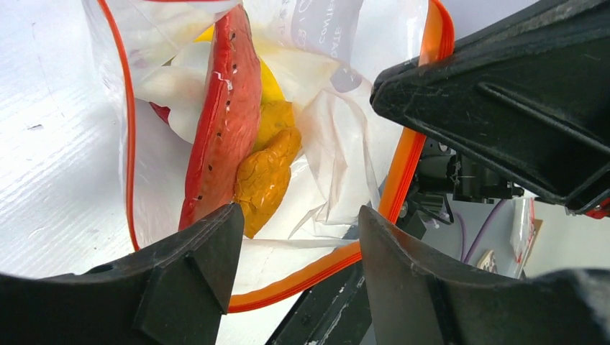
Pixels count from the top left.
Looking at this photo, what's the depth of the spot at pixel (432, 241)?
Looks like 0.567 metres.
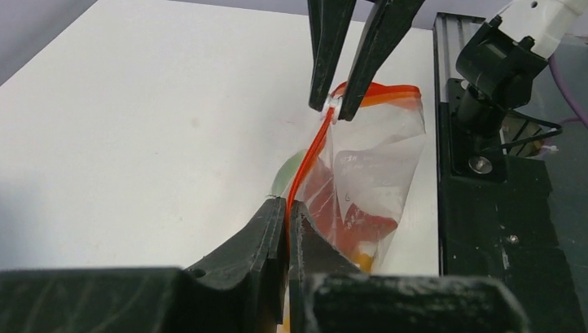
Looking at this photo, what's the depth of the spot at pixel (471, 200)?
Looks like 0.439 metres.
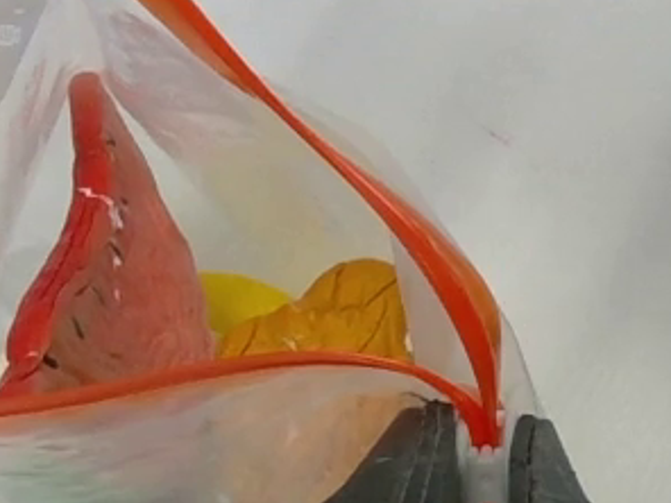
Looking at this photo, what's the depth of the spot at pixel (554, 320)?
Looks like 0.405 metres.
